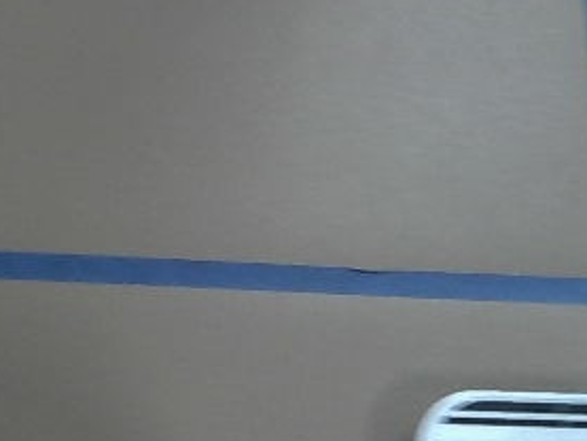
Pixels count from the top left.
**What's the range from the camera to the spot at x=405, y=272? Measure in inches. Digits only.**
13.6

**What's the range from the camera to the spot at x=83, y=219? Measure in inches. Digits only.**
12.9

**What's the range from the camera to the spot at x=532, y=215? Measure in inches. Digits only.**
14.3

